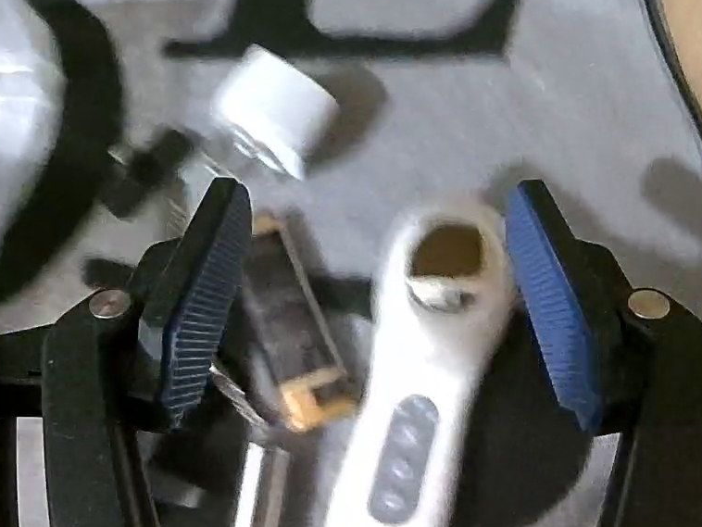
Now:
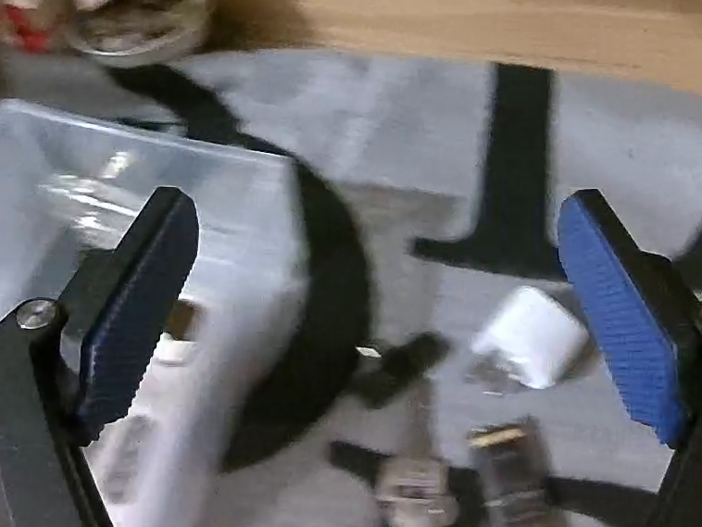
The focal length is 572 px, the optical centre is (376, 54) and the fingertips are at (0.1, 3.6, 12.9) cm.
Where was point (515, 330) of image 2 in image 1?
[264, 112]
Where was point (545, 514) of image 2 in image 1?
[318, 319]
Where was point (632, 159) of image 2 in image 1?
out of view
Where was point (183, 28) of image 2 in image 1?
out of view
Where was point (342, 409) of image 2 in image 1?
[94, 224]
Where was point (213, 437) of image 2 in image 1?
out of view
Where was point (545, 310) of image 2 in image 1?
[296, 88]
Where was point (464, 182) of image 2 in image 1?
out of view
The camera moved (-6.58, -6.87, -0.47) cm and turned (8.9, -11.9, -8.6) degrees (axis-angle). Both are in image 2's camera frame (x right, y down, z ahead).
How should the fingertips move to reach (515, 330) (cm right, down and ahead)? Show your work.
In image 1: (264, 112)
Lens distortion: too large to triangulate
Depth by eye: about 20.8 cm
Right of the camera: about 5.6 cm
Down from the camera: about 11.2 cm
From the fingertips = (right, down, depth) - fingertips = (5.6, 11.2, 20.8) - (0.1, 3.6, 12.9) = (5.5, 7.6, 7.9) cm
Between the fingers? no
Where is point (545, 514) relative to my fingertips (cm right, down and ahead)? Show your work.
In image 1: (318, 319)
Lens distortion: too large to triangulate
Depth by eye: about 15.9 cm
Right of the camera: about 6.5 cm
Down from the camera: about 17.7 cm
From the fingertips = (right, down, depth) - fingertips = (6.5, 17.7, 15.9) - (0.1, 3.6, 12.9) = (6.4, 14.1, 3.0) cm
Between the fingers? no
